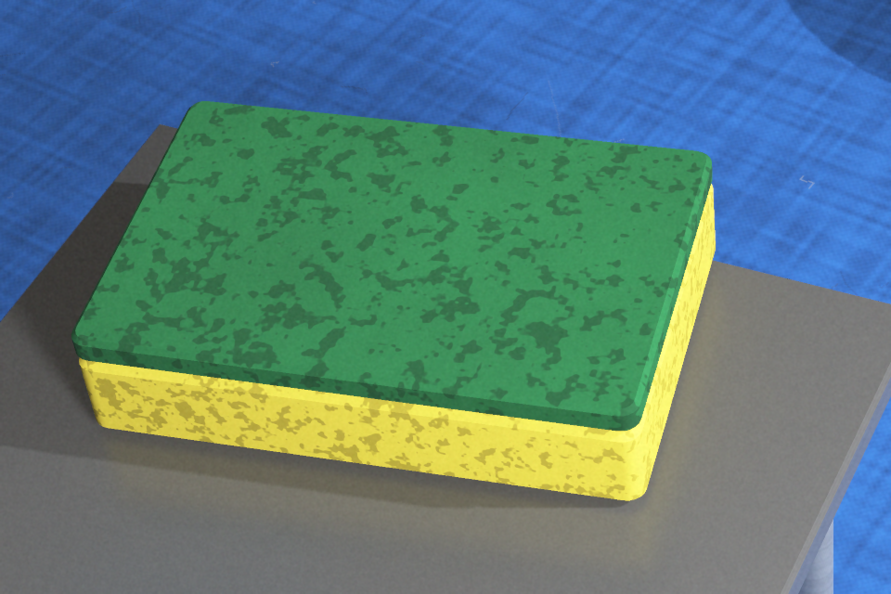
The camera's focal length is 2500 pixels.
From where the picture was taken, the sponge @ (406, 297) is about 0.476m away.
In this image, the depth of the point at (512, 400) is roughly 0.455m.
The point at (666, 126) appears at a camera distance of 0.667m.
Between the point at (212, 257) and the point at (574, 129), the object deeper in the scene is the point at (574, 129).
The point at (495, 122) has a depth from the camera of 0.676m.
